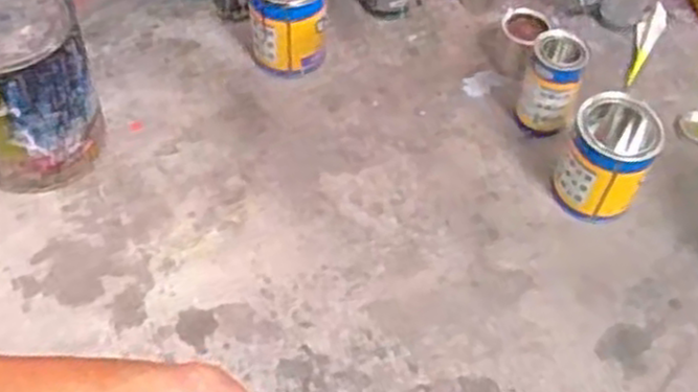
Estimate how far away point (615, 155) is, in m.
0.924
